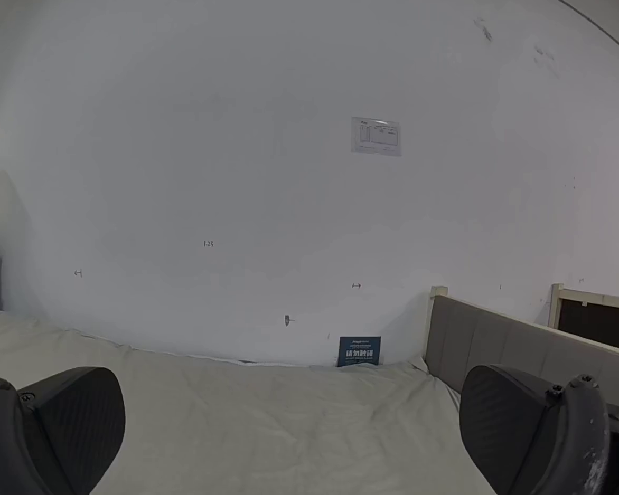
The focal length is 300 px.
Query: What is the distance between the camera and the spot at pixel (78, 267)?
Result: 111.3 centimeters
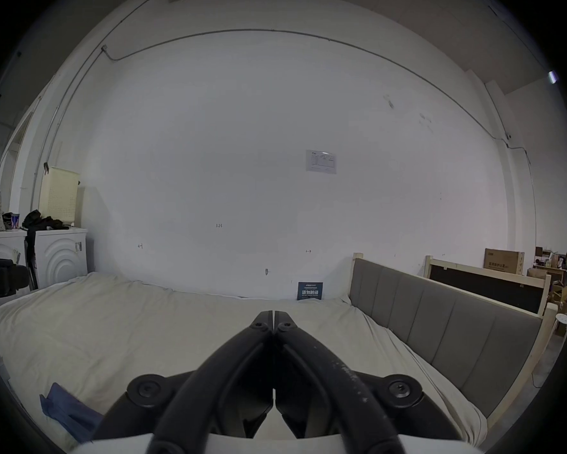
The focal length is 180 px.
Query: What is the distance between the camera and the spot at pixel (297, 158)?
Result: 121.8 centimeters
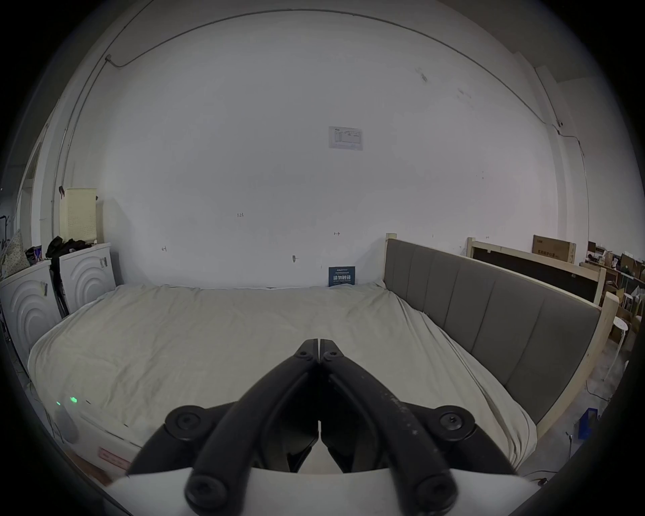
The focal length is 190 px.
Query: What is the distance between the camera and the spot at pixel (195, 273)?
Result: 114.0 centimeters
